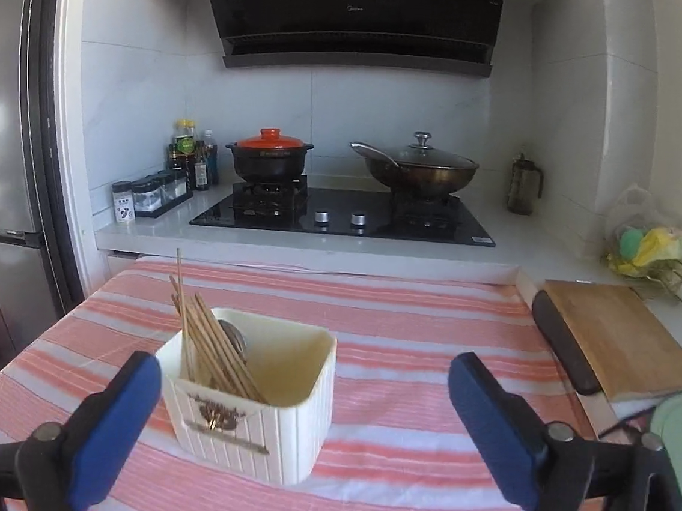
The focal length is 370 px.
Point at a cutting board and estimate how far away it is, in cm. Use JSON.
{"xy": [615, 323], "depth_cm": 42.7}
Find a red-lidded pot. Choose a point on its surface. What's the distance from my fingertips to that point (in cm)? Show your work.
Where the fingertips would meet: pixel (306, 348), depth ≈ 12.9 cm
Red-lidded pot: pixel (271, 157), depth ≈ 97.1 cm
Forward = object depth - fingertip depth = 97.1 - 12.9 = 84.2 cm
Right of the fingertips ≈ -8.7 cm
Down from the fingertips ≈ -27.6 cm
Distance = √(forward² + right² + down²) = √(84.2² + (-8.7)² + (-27.6)²) = 89.0 cm
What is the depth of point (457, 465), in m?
0.331
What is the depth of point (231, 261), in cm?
81.1
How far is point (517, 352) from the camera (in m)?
0.508
